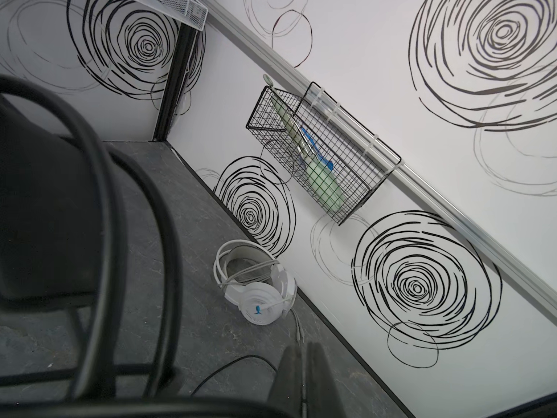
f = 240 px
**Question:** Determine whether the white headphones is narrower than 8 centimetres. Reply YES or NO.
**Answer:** NO

